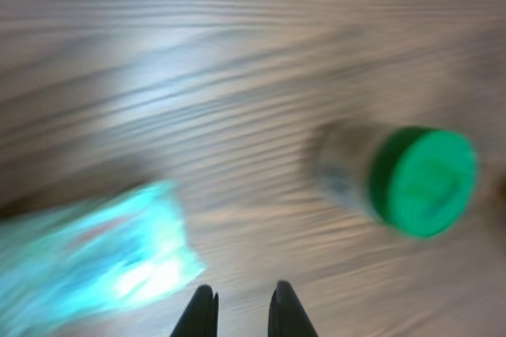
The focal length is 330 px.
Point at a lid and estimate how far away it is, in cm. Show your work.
Location: (421, 180)
Edge pixels: (413, 235), (429, 129)
Size in pixels = √((429 - 413)² + (235 - 129)²) = 107 px
Actual size ≈ 6.0 cm
Depth = focal length · actual size / size in pixels = 330 · 6.0 / 107 = 18.5 cm
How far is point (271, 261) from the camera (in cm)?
26.2
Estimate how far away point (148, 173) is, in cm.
21.1
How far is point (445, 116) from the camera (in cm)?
29.4
